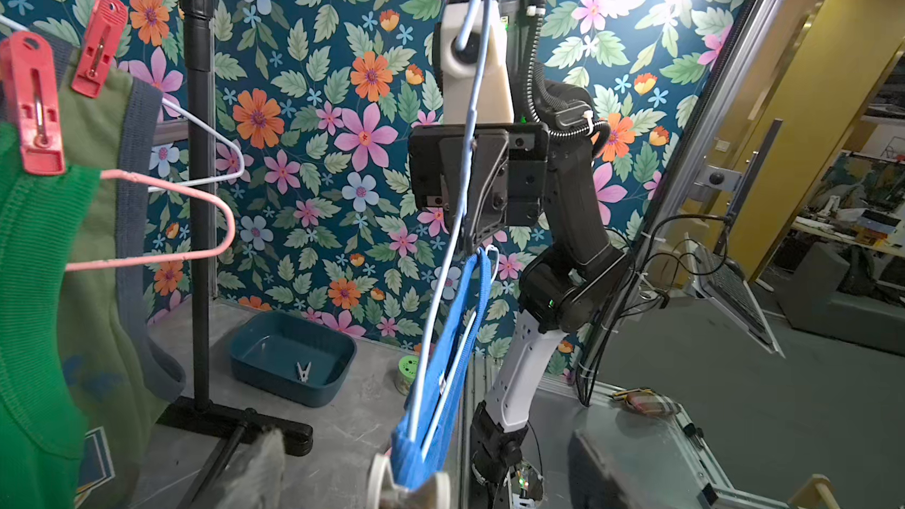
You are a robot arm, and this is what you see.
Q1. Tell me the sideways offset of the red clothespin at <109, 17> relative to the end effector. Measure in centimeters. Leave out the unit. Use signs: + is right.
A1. -19.1

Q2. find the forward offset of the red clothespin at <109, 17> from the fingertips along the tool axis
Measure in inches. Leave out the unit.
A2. 7.3

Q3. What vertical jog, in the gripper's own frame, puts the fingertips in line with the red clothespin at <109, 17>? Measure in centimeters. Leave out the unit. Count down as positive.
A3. -10.5

